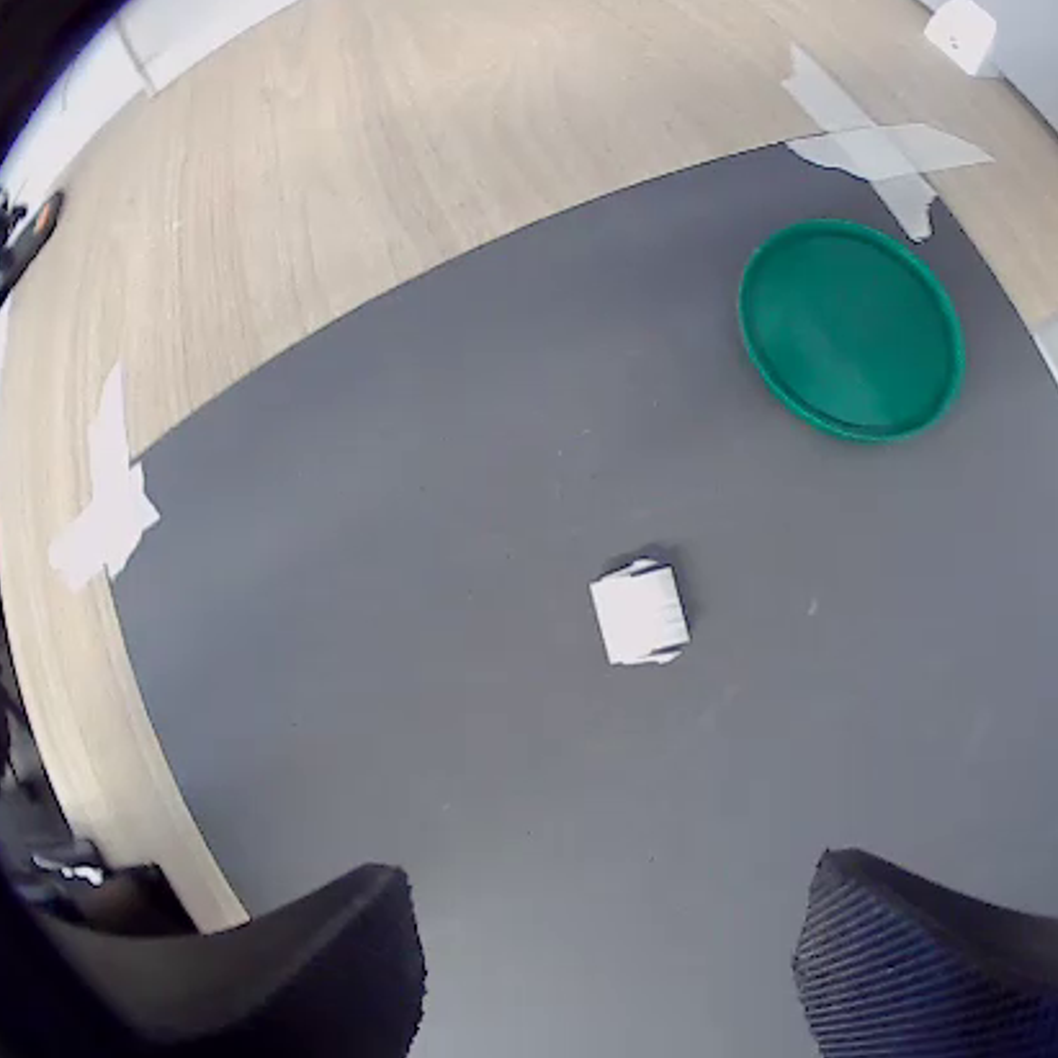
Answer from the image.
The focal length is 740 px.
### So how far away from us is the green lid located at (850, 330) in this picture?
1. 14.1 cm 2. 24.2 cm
2.

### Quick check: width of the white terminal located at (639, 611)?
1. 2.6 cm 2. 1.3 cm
1.

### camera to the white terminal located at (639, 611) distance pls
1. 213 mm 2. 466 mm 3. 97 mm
1.

